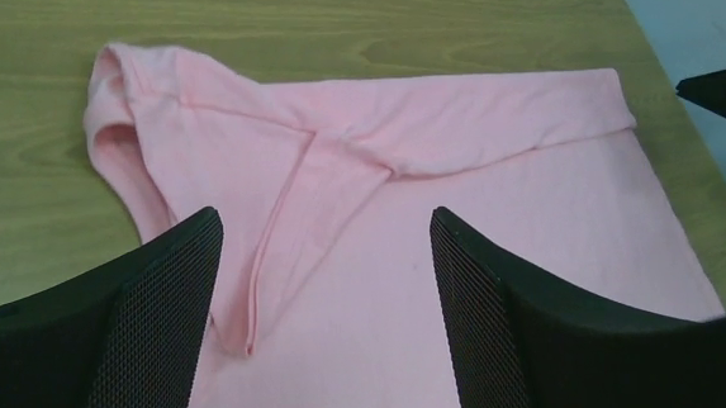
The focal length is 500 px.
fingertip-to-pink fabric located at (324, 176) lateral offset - left 8 millimetres
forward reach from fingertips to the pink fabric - 132 millimetres
